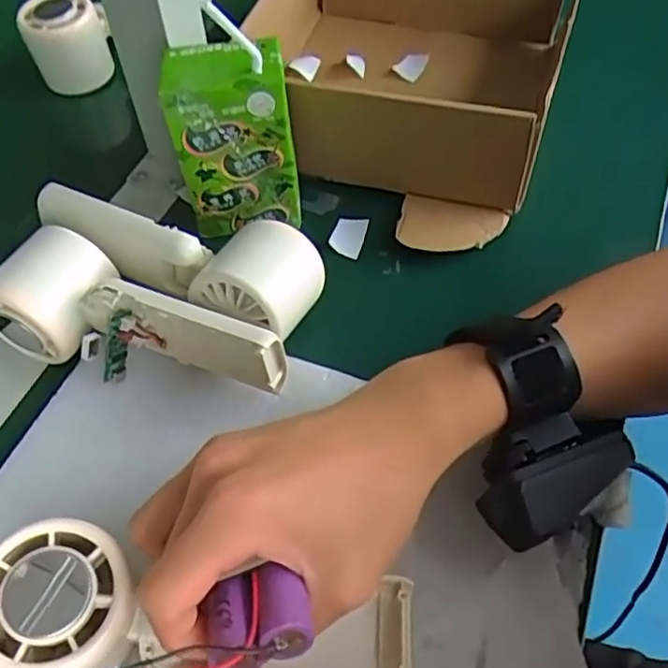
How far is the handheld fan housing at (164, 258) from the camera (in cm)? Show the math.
Edge pixels: (43, 187), (319, 298)
Actual span ≈ 16.4 cm
Span in pixels = √((319 − 43)² + (298 − 187)²) = 297 px
Focal length ≈ 670 px
Distance = focal length × actual span ÷ span in pixels = 670 × 16.4 ÷ 297 = 37.0 cm
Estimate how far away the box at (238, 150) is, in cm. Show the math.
Edge pixels: (209, 44), (234, 233)
Actual span ≈ 11.2 cm
Span in pixels = √((234 − 209)² + (233 − 44)²) = 191 px
Distance = focal length × actual span ÷ span in pixels = 670 × 11.2 ÷ 191 = 39.3 cm
